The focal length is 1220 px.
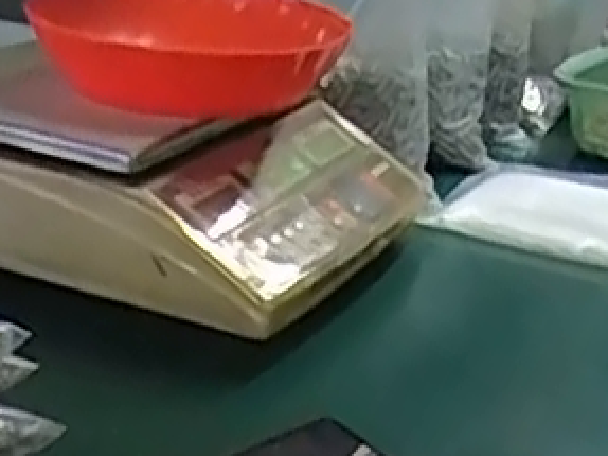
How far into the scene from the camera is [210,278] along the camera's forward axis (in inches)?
27.10

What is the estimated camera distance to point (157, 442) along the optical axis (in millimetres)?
769

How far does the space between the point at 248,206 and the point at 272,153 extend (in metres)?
0.089

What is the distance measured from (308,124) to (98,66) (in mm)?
166

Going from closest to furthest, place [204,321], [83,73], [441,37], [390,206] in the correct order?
[204,321]
[83,73]
[390,206]
[441,37]

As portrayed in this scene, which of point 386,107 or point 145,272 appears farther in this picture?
point 386,107

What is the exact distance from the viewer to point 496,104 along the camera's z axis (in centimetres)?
113.4

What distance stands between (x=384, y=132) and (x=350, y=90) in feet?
0.148

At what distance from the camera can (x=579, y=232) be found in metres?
0.899

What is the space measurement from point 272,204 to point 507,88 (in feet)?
1.488

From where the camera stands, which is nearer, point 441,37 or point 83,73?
point 83,73

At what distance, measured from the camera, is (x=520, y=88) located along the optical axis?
1.158 meters

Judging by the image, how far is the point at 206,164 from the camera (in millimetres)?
757

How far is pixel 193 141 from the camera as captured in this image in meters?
0.737

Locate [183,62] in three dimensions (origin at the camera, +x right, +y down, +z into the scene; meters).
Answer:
(-0.074, -0.102, 0.755)

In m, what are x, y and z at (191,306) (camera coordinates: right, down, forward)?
(-0.064, 0.045, 0.696)

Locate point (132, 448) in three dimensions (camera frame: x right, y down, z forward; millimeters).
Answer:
(-108, 139, 772)

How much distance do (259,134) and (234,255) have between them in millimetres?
147

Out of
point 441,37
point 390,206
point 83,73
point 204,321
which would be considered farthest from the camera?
point 441,37

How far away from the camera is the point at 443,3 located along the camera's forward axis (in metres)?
1.016

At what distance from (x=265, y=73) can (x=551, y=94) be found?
50.4 cm

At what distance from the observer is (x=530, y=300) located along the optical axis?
0.865 meters
